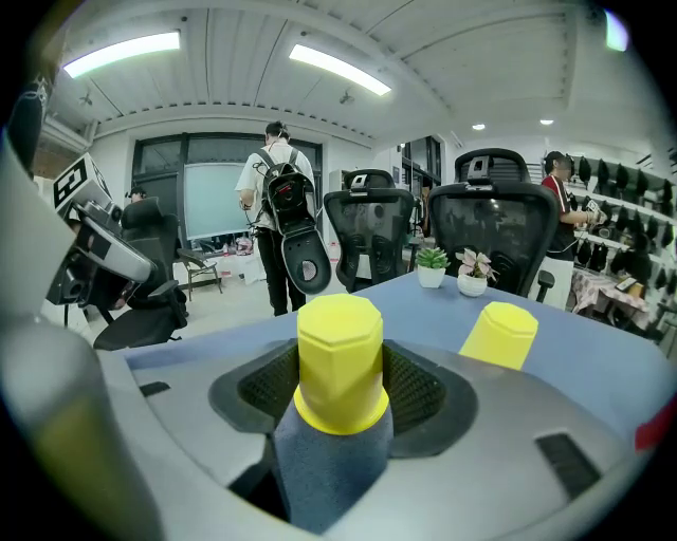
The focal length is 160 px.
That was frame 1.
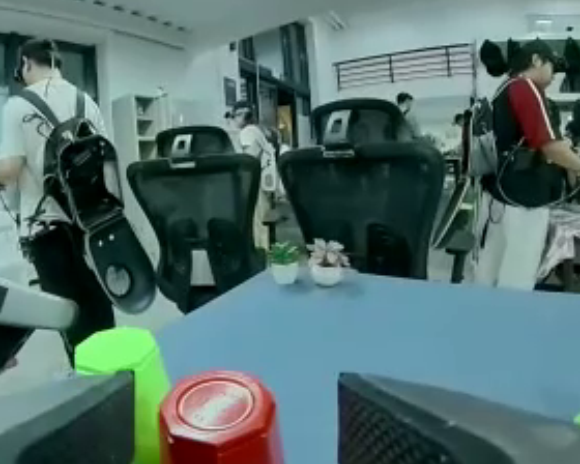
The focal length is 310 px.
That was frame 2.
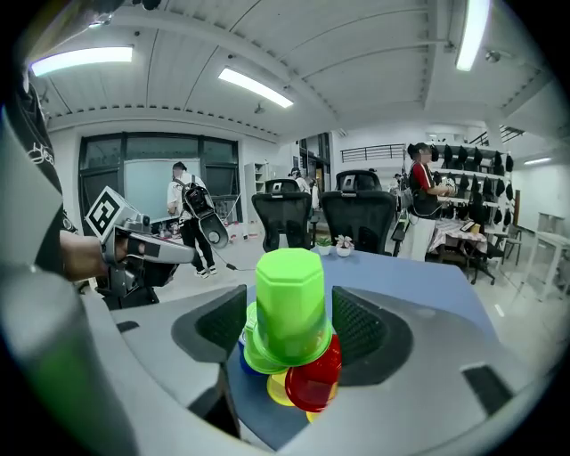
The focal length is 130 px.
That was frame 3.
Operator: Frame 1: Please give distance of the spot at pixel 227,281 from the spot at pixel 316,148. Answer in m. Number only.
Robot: 3.14
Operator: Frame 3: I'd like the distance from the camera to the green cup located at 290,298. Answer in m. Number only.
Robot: 0.08
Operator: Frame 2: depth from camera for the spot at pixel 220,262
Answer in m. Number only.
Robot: 1.26
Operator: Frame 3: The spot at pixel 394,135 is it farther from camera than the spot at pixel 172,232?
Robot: yes
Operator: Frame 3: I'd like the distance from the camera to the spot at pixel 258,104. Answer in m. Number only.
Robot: 1.84
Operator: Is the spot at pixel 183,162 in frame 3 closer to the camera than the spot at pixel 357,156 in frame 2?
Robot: no
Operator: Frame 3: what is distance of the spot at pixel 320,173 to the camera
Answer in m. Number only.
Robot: 5.82
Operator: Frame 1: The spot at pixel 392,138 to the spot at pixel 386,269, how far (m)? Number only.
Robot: 3.54
